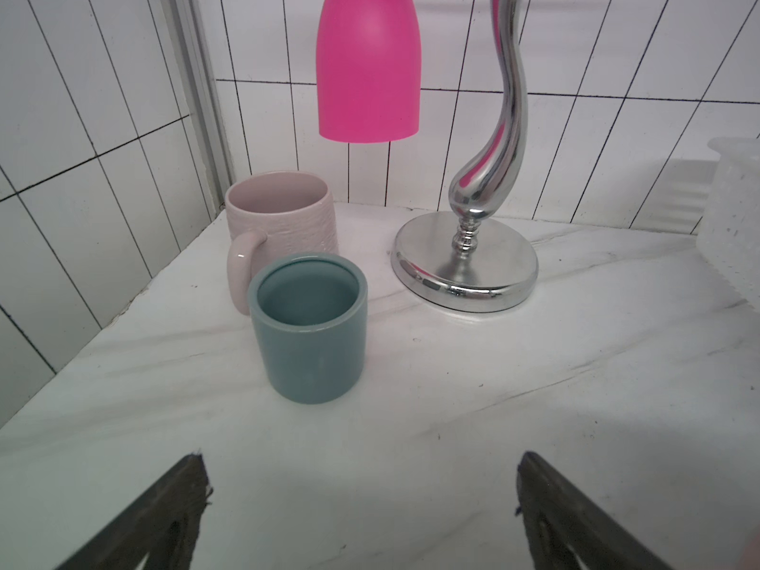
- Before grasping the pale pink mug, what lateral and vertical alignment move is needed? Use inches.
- Translate 2.2 inches to the left and 0.8 inches up.
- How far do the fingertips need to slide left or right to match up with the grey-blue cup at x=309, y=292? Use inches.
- About 1.0 inches to the left.
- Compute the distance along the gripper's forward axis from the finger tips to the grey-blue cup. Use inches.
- The grey-blue cup: 5.0 inches.
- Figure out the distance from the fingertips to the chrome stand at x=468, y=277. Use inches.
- About 8.7 inches straight-line.
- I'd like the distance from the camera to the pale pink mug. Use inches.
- It's roughly 9.2 inches from the lens.
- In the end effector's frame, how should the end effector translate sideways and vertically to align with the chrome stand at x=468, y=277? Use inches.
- Aligning the claw with the chrome stand at x=468, y=277 in the end effector's frame takes 4.1 inches to the right and 1.3 inches down.
